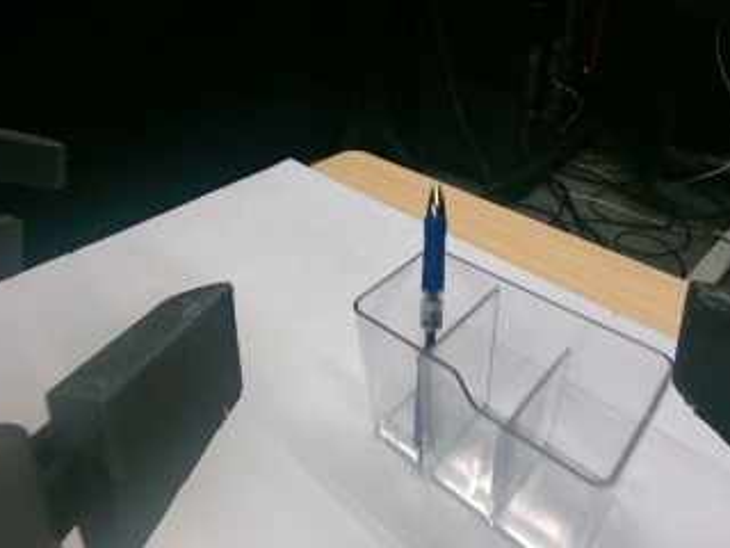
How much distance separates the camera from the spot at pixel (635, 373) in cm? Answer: 19.4cm
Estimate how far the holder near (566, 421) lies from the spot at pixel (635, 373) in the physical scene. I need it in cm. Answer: 5.0cm
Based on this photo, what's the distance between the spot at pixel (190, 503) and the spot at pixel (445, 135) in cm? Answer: 149.9cm
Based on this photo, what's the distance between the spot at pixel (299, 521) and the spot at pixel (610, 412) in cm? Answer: 16.1cm
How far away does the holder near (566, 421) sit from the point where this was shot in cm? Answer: 23.2cm
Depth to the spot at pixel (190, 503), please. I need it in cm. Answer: 26.8cm
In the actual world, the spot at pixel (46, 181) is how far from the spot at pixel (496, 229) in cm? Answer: 35.6cm
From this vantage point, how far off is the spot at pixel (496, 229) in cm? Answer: 47.3cm
